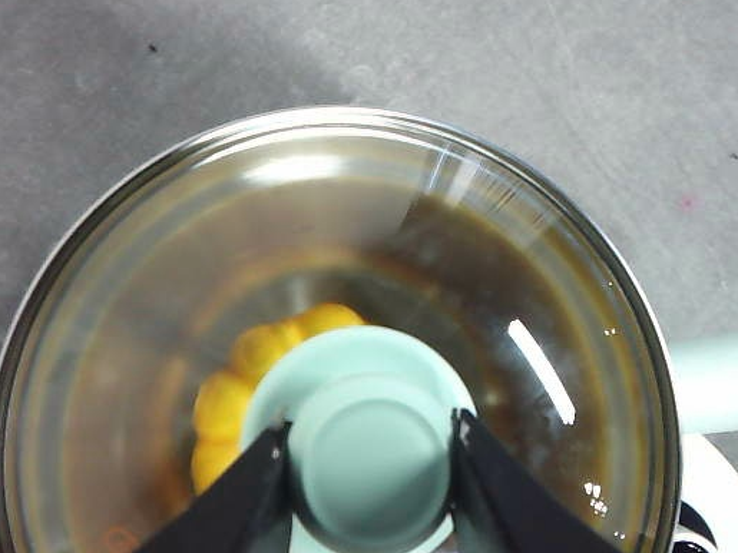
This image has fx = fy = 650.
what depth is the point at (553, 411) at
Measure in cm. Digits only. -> 17
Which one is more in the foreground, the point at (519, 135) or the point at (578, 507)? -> point at (578, 507)
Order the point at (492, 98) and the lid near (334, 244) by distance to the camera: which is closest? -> lid near (334, 244)
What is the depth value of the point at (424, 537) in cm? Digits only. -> 10
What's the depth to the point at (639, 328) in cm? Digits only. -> 16
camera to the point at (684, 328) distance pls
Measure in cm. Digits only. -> 32
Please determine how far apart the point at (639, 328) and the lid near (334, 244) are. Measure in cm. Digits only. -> 8
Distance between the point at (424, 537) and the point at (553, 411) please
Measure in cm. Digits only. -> 7
